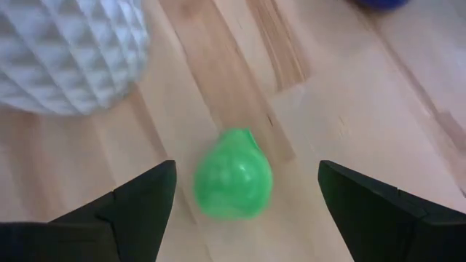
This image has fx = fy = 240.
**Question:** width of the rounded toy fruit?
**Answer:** 0.05 m

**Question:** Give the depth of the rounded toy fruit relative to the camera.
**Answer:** 0.13 m

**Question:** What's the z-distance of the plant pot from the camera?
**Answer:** 0.13 m

